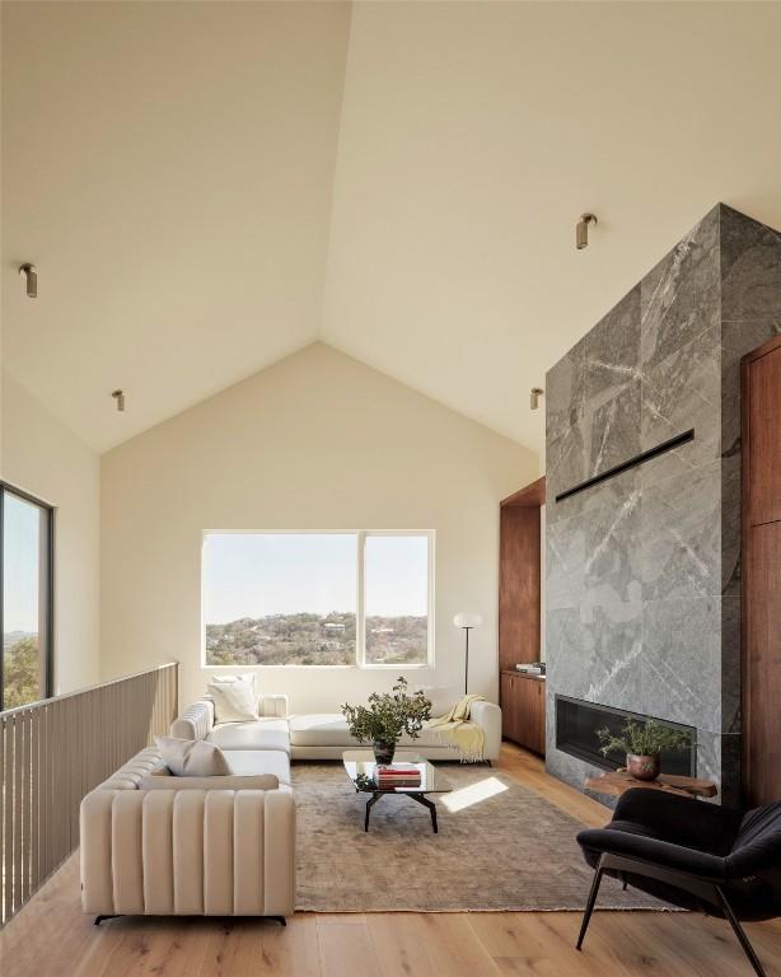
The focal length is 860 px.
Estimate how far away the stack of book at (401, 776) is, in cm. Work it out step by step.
Edges: (376, 777), (422, 775)
True size ≈ 28.0 cm
Size in pixels = √((422 - 376)² + (777 - 775)²) = 46 px
Distance from the camera = focal length × true size / size in pixels = 860 × 28.0 / 46 = 523.5 cm
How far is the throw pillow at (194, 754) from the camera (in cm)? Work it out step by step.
Edges: (160, 757), (227, 760)
True size ≈ 31.0 cm
Size in pixels = √((227 - 160)² + (760 - 757)²) = 67 px
Distance from the camera = focal length × true size / size in pixels = 860 × 31.0 / 67 = 397.9 cm
